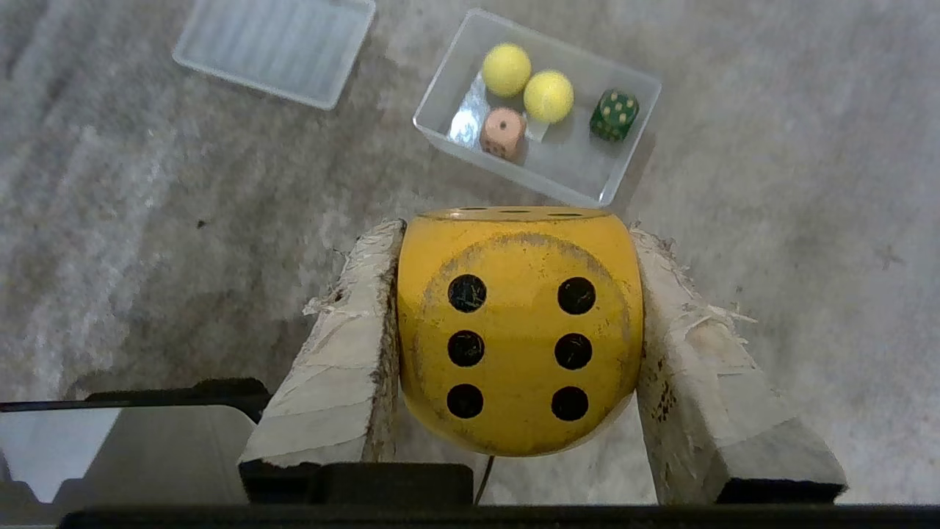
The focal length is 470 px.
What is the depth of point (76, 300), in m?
0.664
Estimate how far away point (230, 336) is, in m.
0.641
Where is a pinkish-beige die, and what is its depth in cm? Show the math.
Pixel: (504, 133)
Edge pixels: (495, 156), (510, 109)
Apparent size = √((510 - 495)² + (156 - 109)²) = 49 px
Real size ≈ 6.2 cm
Distance from the camera = focal length · real size / apparent size = 470 · 6.2 / 49 = 59.5 cm
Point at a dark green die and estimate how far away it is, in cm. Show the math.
Pixel: (614, 114)
Edge pixels: (595, 106), (631, 124)
Apparent size = √((631 - 595)² + (124 - 106)²) = 40 px
Real size ≈ 5.1 cm
Distance from the camera = focal length · real size / apparent size = 470 · 5.1 / 40 = 59.9 cm
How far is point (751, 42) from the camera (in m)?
0.659
